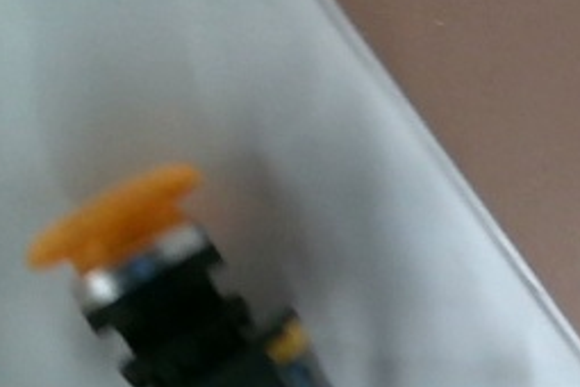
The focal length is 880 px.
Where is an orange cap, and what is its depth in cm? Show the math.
Pixel: (139, 210)
Edge pixels: (39, 268), (198, 179)
Size in pixels = sqrt((198 - 39)^2 + (268 - 179)^2) = 182 px
Real size: about 3.7 cm
Depth = focal length * real size / size in pixels = 880 * 3.7 / 182 = 17.9 cm
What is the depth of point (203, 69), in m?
0.210
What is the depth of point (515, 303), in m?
0.205
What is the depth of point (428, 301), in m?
0.206
